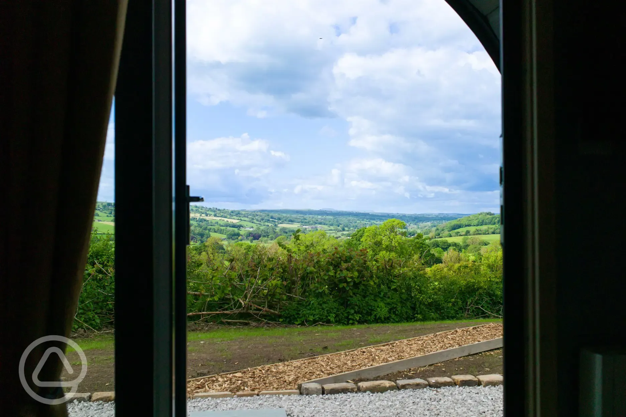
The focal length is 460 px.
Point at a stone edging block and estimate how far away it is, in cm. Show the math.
Location: (213, 395)
Edge pixels: (191, 396), (234, 394)
Size in pixels = sqrt((234 - 191)^2 + (396 - 394)^2) = 43 px
Real size ≈ 38.0 cm
Depth = focal length * real size / size in pixels = 460 * 38.0 / 43 = 406.5 cm
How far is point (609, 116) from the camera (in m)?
1.926
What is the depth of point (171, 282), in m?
1.948
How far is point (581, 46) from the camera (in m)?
1.943
